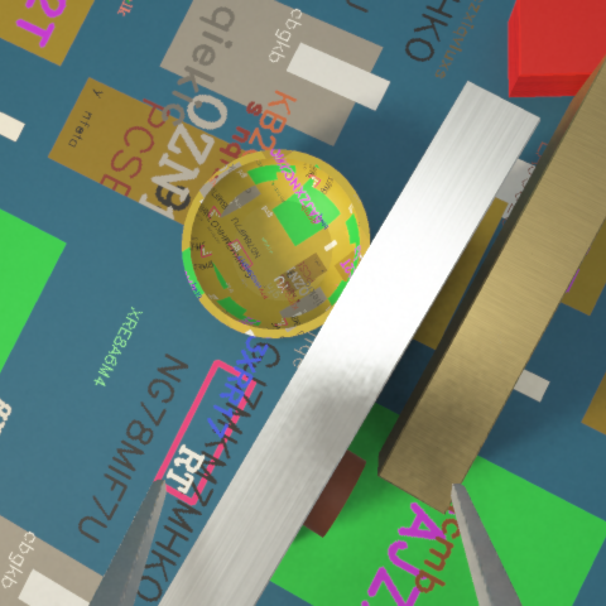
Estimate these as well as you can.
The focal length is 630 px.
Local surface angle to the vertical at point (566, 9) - 90°
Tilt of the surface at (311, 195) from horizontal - 37°
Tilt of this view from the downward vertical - 9°
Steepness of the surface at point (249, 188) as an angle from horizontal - 44°
